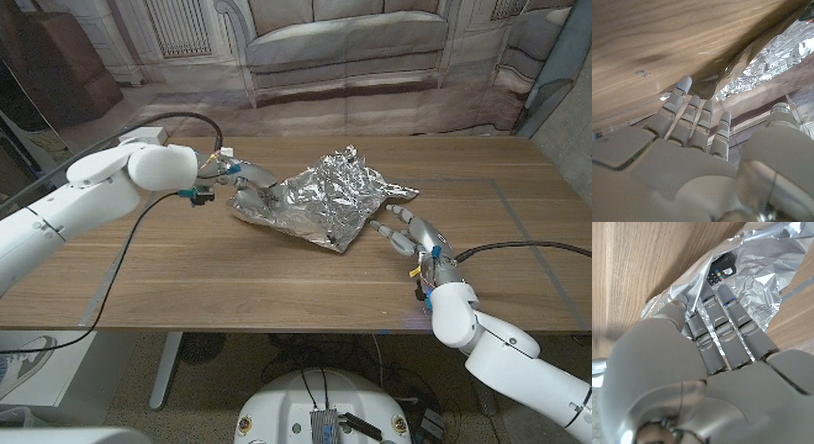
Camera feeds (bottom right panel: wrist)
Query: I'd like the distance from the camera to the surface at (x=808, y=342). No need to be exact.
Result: Close to 508 mm.
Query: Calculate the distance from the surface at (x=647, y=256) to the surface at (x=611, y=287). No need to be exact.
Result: About 113 mm apart.
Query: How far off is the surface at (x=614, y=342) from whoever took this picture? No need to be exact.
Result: Looks like 467 mm.
